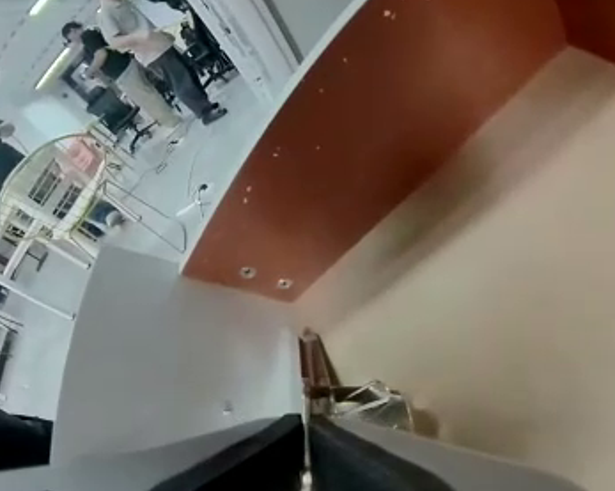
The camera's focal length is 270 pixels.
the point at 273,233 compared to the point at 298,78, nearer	the point at 298,78
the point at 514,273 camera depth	11.0 cm
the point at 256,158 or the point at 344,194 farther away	the point at 344,194
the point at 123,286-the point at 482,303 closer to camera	the point at 482,303
